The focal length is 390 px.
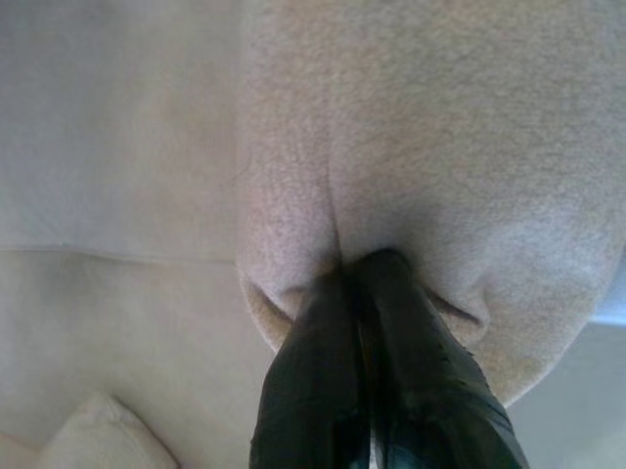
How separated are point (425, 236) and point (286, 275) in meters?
0.032

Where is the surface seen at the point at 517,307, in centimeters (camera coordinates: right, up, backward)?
(5.4, -1.8, -10.1)

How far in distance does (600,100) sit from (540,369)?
78 millimetres

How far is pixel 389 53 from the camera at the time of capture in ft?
0.215

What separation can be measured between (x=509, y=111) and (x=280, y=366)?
0.194ft

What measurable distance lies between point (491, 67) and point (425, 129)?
0.047ft

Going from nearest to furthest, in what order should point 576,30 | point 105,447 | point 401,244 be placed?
point 576,30, point 401,244, point 105,447

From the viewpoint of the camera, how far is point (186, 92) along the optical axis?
26.0 centimetres

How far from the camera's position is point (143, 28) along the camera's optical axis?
0.259 meters

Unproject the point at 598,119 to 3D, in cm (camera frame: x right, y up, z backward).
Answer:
(5.2, 2.1, -7.0)

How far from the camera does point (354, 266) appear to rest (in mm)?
85

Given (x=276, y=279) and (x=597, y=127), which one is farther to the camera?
(x=276, y=279)

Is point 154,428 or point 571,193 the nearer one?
point 571,193

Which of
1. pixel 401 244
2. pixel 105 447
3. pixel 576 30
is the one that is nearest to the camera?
pixel 576 30

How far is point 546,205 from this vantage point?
0.076 meters

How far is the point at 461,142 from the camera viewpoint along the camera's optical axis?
0.070 meters

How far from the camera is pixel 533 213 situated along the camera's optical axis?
7.7cm

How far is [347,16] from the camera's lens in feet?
0.213

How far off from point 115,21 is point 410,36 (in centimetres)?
28.0

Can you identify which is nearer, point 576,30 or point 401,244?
point 576,30

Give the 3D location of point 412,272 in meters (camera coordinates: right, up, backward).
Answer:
(0.023, -0.008, -0.090)

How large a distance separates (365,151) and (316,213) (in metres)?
0.016

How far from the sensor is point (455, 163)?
0.072 metres
